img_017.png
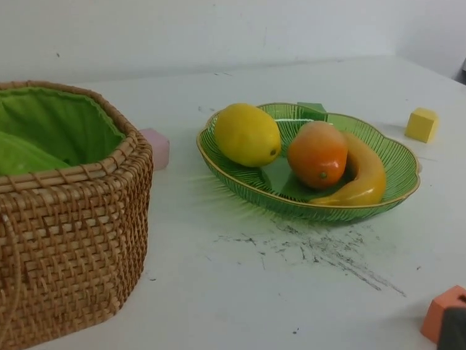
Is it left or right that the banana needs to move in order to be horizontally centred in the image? left
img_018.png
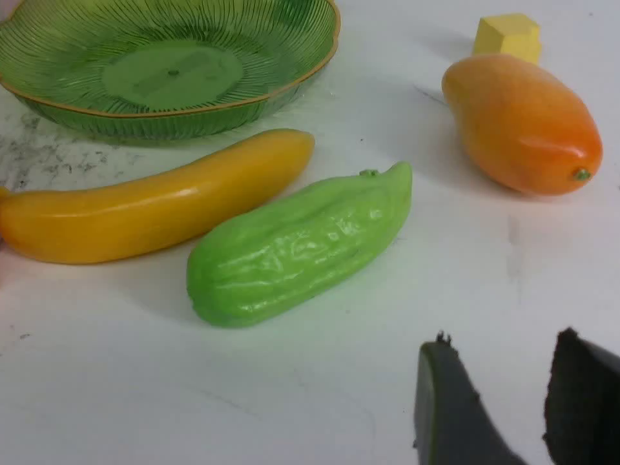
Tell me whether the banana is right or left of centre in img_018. left
